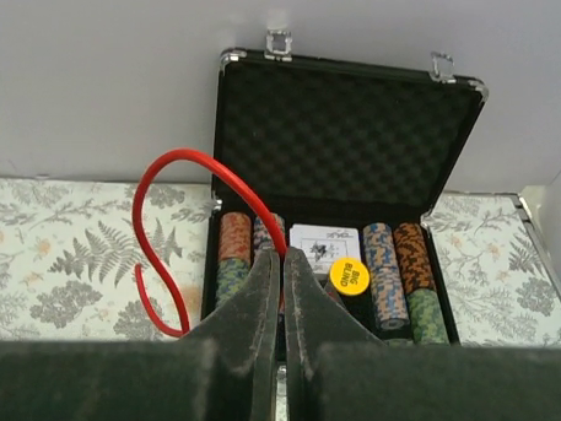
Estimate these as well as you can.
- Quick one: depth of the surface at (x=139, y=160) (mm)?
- 649 mm
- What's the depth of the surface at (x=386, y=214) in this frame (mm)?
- 653 mm
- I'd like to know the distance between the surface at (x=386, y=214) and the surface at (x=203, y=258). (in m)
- 0.250 m
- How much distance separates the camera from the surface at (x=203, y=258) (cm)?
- 61.8 cm
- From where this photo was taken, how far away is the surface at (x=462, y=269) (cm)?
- 66.9 cm
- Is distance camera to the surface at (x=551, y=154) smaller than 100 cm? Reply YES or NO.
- YES
